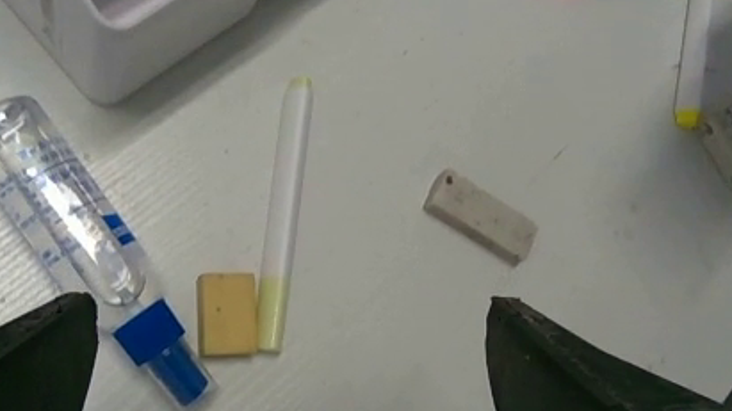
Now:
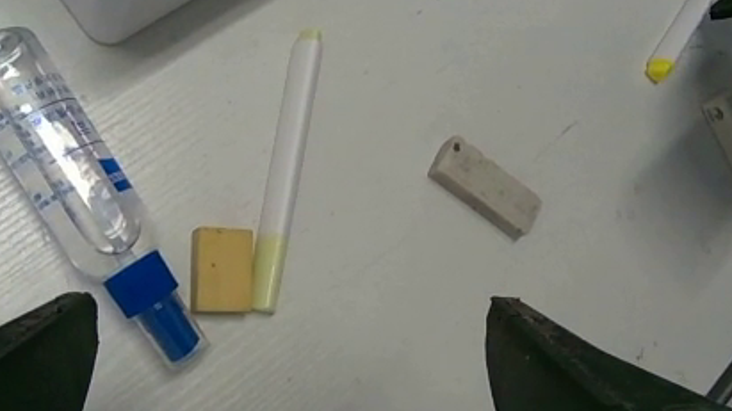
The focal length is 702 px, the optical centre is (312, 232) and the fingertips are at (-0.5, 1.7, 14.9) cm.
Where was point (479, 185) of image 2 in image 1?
[474, 215]
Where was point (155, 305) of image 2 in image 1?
[164, 351]
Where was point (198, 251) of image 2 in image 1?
[203, 297]
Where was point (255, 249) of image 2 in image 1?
[258, 292]
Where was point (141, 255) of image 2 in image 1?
[148, 304]
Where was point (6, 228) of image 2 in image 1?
[18, 286]
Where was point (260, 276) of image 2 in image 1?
[265, 318]
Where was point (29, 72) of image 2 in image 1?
[33, 137]
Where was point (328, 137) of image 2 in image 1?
[323, 178]
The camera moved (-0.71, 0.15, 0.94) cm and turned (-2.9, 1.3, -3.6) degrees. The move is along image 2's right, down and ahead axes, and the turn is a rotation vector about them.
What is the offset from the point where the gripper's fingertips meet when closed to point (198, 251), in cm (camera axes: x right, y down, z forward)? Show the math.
Same point in image 1: (203, 297)
Lens distortion: small
Corrected for the turn = (203, 297) rotated by (2.9, -1.3, 3.6) degrees = (184, 254)
Parallax in x = 184 - 198 = -14 px
Pixels from centre = 184 - 312 = -128 px
Depth = (focal length * move right - pixels from centre * move ahead) / parallax = (702 * (-0.71) - (-128) * 0.94) / (-14) = (-498.42 - (-120.32)) / (-14) = -378.1 / (-14) = 27.0 cm
Right of the camera = (x - centre x) * depth / focal length = (198 - 312) * 27.0 / 702 = -4.4 cm
Down from the camera = (y - centre y) * depth / focal length = (251 - 232) * 27.0 / 702 = 0.7 cm
Offset = (right, down, depth) - fingertips = (-4.4, 0.7, 27.0) - (-0.5, 1.7, 14.9) = (-3.9, -1.0, 12.1) cm
Would the fingertips close on that exact spot? no
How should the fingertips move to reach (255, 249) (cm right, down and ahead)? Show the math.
Same point in image 1: (258, 292)
Lens distortion: small
Corrected for the turn = (258, 292) rotated by (2.9, -1.3, 3.6) degrees = (240, 252)
Parallax in x = 240 - 255 = -15 px
Pixels from centre = 240 - 312 = -72 px
Depth = (focal length * move right - pixels from centre * move ahead) / parallax = (702 * (-0.71) - (-72) * 0.94) / (-15) = (-498.42 - (-67.68)) / (-15) = -430.74 / (-15) = 28.7 cm
Right of the camera = (x - centre x) * depth / focal length = (255 - 312) * 28.7 / 702 = -2.3 cm
Down from the camera = (y - centre y) * depth / focal length = (249 - 232) * 28.7 / 702 = 0.7 cm
Offset = (right, down, depth) - fingertips = (-2.3, 0.7, 28.7) - (-0.5, 1.7, 14.9) = (-1.8, -1.0, 13.8) cm
Would the fingertips close on that exact spot? no
